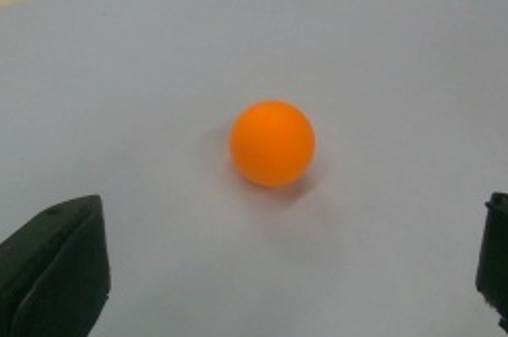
Prompt: the ball broader than 2cm
Response: Yep.

Prompt: Can you tell how far the ball is from the camera, in cm? A rough figure will do. Leave out the unit.
Response: 19

